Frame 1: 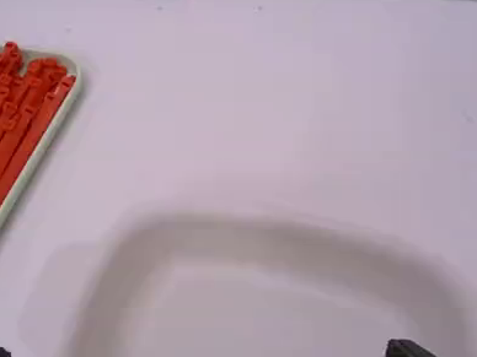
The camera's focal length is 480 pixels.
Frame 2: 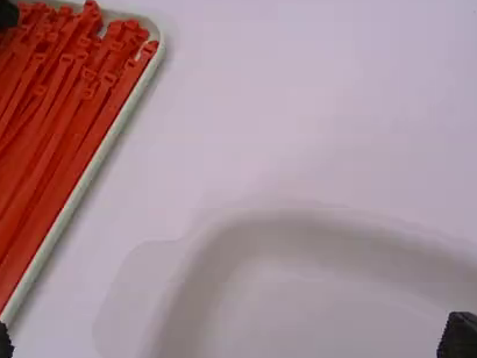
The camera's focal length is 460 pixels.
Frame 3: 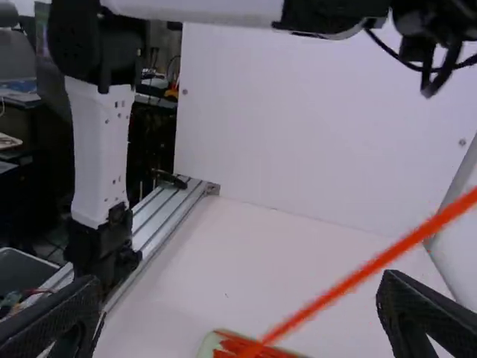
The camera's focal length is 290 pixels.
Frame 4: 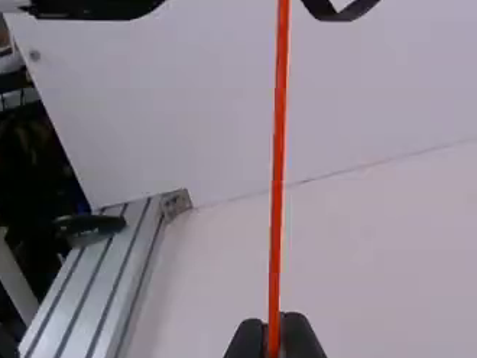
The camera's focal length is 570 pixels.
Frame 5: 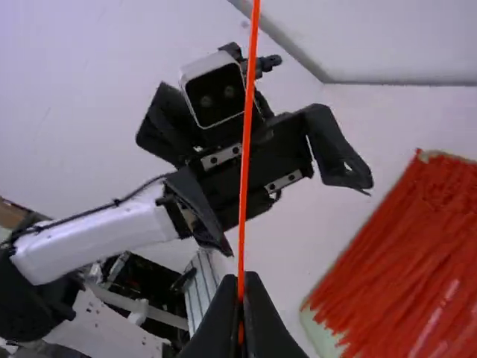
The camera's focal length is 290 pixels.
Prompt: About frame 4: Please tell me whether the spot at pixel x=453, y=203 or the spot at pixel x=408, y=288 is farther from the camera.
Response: The spot at pixel x=453, y=203.

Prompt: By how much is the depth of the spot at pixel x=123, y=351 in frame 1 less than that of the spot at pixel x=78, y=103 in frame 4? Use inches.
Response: 23.0 in.

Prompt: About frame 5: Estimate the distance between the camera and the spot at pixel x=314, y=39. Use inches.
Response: 29.0 in.

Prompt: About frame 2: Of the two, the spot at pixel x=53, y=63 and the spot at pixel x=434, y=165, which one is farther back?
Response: The spot at pixel x=53, y=63.

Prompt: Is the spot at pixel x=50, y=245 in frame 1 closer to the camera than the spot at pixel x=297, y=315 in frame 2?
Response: No.

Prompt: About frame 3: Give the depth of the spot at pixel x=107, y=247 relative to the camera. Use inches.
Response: 16.6 in.

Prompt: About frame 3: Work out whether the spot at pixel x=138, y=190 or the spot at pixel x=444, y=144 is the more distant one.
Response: The spot at pixel x=138, y=190.

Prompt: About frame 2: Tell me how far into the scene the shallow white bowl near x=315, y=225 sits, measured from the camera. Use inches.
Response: 8.8 in.

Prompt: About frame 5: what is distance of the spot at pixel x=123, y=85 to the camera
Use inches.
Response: 30.1 in.

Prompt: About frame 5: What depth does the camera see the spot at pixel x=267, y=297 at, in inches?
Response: 2.9 in.

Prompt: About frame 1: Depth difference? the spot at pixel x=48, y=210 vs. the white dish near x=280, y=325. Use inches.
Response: 1.9 in.

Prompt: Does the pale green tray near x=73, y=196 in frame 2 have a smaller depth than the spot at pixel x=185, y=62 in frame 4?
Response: Yes.

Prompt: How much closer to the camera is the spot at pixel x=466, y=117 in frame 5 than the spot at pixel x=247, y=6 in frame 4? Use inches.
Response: 11.2 in.

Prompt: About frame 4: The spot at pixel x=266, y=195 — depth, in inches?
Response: 34.3 in.

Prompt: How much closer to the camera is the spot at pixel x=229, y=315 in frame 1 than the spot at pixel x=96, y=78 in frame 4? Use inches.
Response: 21.6 in.

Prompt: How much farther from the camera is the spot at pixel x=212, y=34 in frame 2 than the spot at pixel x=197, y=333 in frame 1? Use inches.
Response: 3.3 in.

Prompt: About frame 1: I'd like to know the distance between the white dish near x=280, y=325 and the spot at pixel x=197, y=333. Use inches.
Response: 1.8 in.

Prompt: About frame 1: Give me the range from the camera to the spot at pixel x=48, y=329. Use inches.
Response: 10.3 in.

